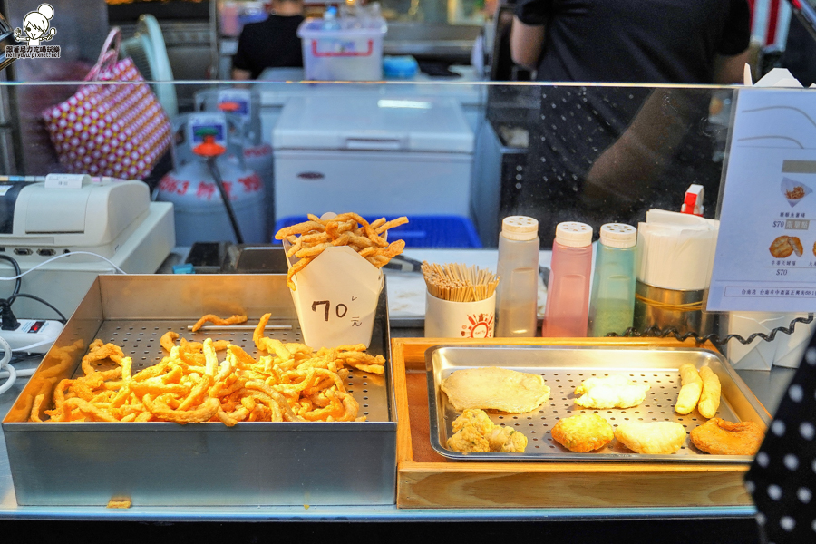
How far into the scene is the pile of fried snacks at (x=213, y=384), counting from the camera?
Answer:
About 3.7 feet
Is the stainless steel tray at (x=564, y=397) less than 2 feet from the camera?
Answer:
Nope
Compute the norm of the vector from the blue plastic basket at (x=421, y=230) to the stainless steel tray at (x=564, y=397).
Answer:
About 2.7 feet
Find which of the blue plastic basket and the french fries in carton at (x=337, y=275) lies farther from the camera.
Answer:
The blue plastic basket
